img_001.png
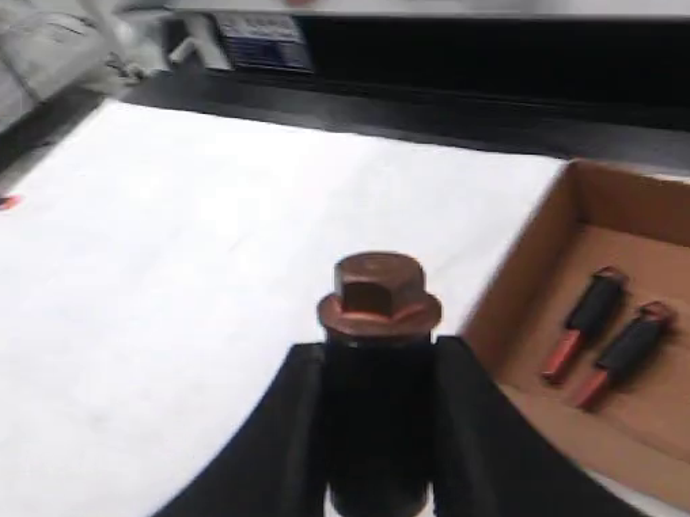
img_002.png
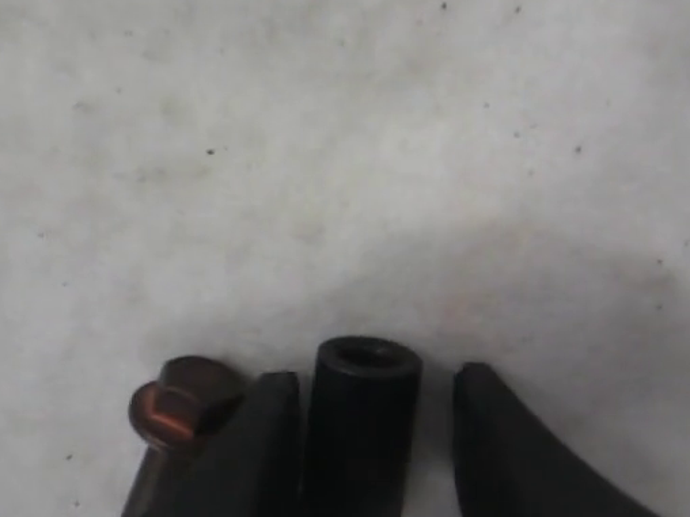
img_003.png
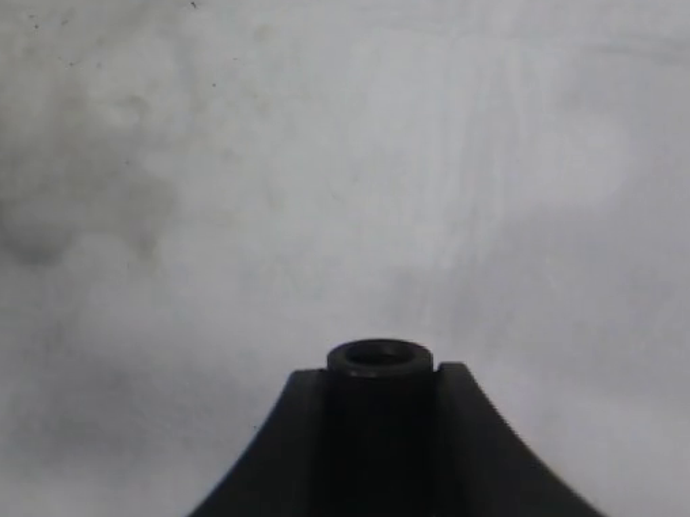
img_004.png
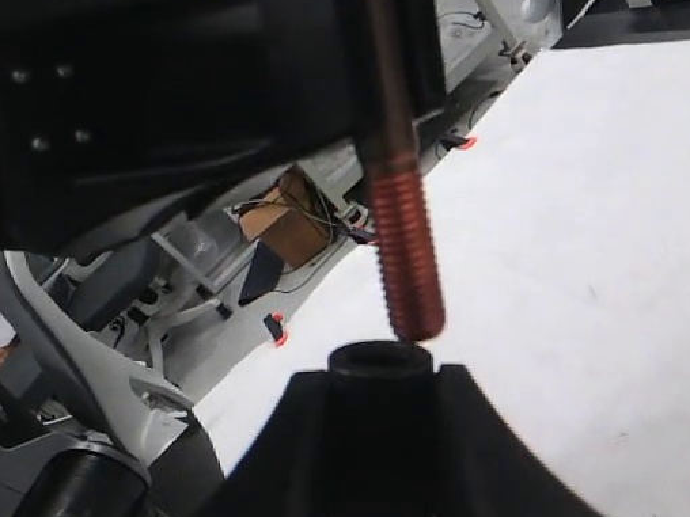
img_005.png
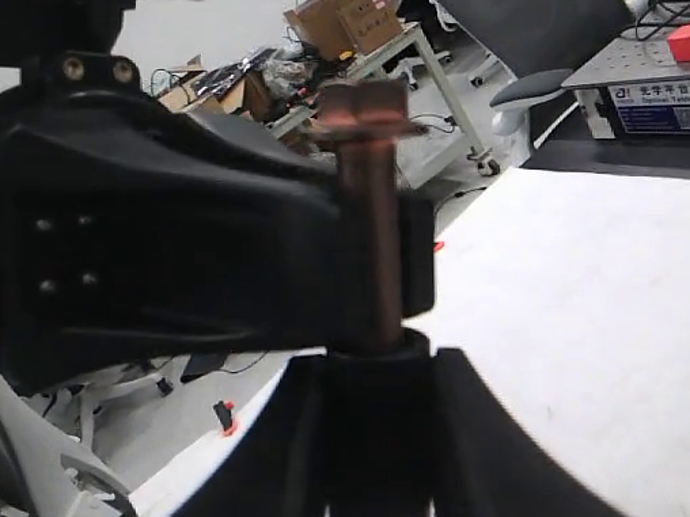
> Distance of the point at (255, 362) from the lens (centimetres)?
250
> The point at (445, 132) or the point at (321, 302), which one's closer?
point at (321, 302)
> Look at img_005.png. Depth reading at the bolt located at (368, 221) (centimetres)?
10
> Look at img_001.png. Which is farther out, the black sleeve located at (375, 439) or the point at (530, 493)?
black sleeve located at (375, 439)
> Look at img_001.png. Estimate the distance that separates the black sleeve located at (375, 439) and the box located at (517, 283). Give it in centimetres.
29
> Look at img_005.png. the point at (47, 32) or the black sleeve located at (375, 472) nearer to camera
black sleeve located at (375, 472)
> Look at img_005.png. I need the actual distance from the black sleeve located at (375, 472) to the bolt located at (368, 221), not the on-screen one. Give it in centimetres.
4
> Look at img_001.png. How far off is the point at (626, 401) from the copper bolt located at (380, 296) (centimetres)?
27
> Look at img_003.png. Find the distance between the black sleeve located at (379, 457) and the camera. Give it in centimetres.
10
